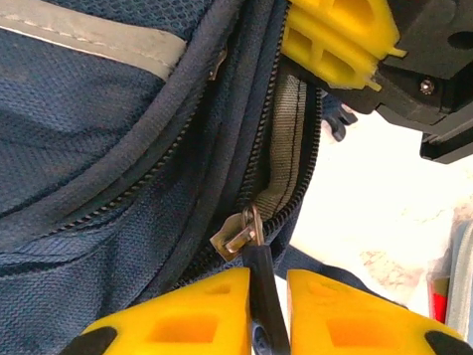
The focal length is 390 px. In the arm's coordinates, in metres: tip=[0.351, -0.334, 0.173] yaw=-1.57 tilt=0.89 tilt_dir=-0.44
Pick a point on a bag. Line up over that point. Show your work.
Bag: at (127, 109)
Where the gripper would land: (270, 289)
Gap right in the image ≈ -0.038 m
Gap up in the image ≈ 0.037 m
Image right, in the arm's axes = (cos(yaw), sin(yaw)) = (cos(-1.57), sin(-1.57)) = (0.001, -1.000)
Image up, in the arm's axes = (-sin(yaw), cos(yaw)) = (1.000, 0.001)
Move = gap right · image right + gap up · image up = -0.038 · (0.001, -1.000) + 0.037 · (1.000, 0.001) = (0.037, 0.038) m
Goal = tip + move = (0.351, -0.334) + (0.037, 0.038) = (0.388, -0.296) m
Length of the move = √(0.037² + 0.038²) = 0.053 m
Lined up before the move (within 0.02 m)? 0.053 ≥ 0.02, so no
